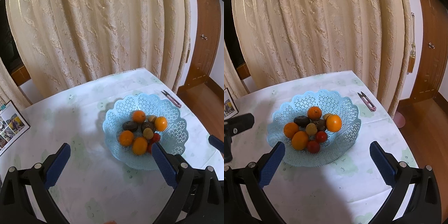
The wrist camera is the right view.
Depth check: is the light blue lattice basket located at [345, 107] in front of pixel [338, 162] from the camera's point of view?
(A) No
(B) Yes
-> A
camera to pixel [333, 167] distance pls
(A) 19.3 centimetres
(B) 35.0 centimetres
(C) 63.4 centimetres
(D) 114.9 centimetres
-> A
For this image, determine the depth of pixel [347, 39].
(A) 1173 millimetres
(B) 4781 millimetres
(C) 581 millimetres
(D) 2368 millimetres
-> C
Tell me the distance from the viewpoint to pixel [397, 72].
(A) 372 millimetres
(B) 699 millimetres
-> B
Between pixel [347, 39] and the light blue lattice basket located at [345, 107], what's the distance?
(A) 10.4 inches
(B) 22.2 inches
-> B
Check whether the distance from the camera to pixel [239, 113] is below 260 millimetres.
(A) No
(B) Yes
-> A
